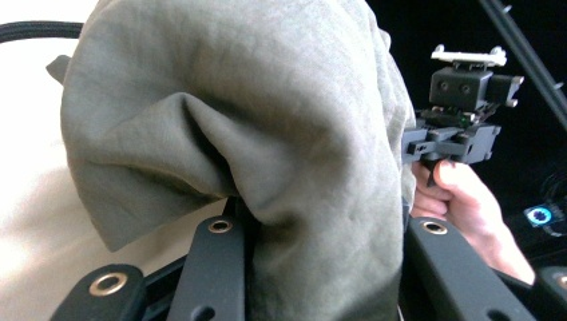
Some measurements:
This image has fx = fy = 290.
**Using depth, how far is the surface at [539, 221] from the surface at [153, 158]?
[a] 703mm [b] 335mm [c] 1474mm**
c

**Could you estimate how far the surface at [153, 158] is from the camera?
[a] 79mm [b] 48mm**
a

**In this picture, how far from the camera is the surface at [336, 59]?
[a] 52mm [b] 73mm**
b

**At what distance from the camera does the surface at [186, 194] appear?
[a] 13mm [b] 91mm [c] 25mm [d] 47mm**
b

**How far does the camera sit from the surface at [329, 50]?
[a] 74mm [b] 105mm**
a

